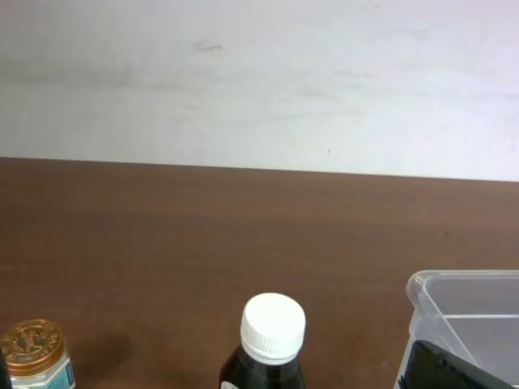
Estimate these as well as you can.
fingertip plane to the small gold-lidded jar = 10.7cm
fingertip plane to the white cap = 7.5cm
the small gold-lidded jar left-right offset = left by 10.1cm
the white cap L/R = right
